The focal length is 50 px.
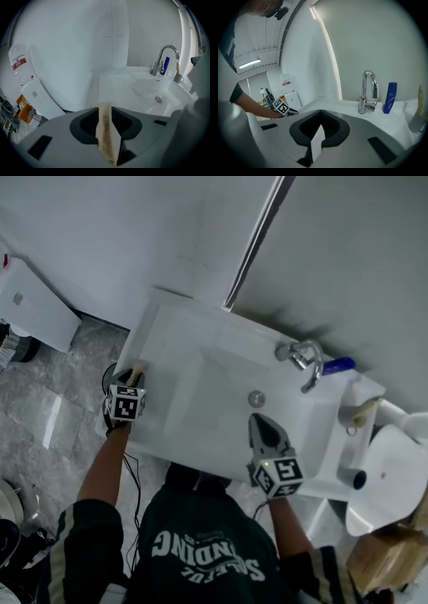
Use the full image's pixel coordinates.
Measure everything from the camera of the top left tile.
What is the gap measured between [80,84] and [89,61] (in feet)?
0.741

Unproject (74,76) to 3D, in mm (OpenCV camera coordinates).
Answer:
(-265, -63, 379)

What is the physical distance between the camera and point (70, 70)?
348 millimetres

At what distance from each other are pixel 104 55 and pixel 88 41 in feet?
0.471

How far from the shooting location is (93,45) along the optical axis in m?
0.262

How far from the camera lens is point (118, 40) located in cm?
24.3

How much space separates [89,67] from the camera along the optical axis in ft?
1.130

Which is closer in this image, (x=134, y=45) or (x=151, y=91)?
(x=151, y=91)

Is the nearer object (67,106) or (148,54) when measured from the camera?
(148,54)

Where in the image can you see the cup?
(178, 78)

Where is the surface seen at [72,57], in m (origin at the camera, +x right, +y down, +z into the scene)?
(-0.233, -0.188, 0.295)

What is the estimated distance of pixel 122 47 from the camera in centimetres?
26.7

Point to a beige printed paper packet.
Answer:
(105, 131)

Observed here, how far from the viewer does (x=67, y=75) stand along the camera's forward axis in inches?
14.58

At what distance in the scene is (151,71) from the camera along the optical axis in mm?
328

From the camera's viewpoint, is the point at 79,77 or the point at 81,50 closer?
the point at 81,50

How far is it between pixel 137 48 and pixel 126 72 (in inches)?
11.98

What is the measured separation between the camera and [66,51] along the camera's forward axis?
0.262 m

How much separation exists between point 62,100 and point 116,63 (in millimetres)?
845
